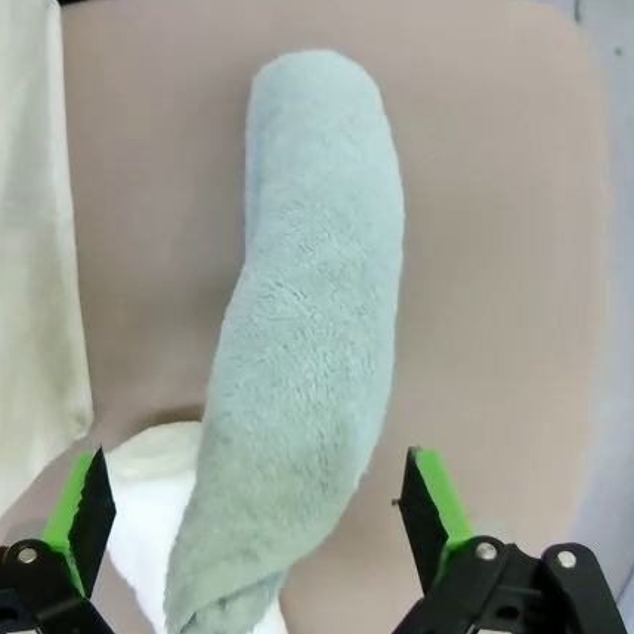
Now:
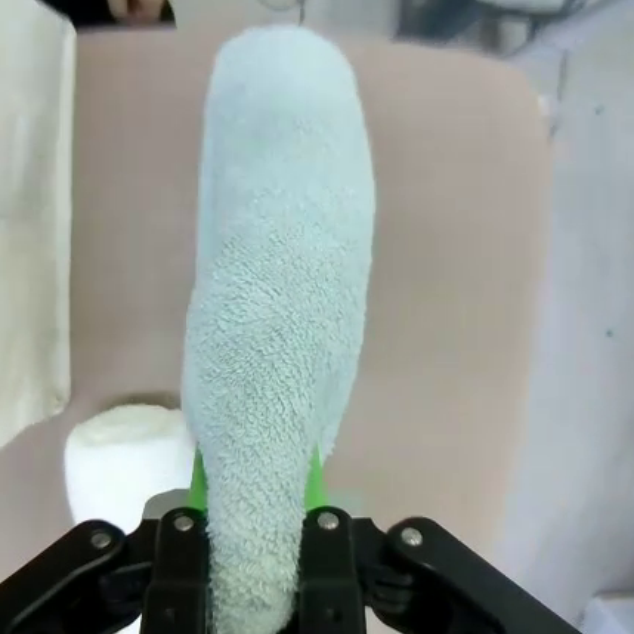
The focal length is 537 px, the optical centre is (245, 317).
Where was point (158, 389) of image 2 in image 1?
[193, 402]
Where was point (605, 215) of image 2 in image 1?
[632, 160]
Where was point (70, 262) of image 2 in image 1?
[78, 267]
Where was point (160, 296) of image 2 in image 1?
[185, 296]
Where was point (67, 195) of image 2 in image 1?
[67, 191]
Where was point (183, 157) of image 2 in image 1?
[198, 134]
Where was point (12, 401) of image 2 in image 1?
[26, 440]
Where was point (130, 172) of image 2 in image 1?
[137, 157]
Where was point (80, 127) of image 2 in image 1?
[74, 112]
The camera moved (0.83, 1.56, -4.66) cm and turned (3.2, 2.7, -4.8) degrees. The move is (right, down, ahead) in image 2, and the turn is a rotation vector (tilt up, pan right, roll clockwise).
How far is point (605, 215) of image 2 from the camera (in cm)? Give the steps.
In image 1: (632, 160)
Lens distortion: too large to triangulate
Estimated depth: about 119.4 cm
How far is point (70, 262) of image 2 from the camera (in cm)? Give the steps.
In image 1: (78, 267)
Lens distortion: too large to triangulate
Estimated depth: about 34.8 cm
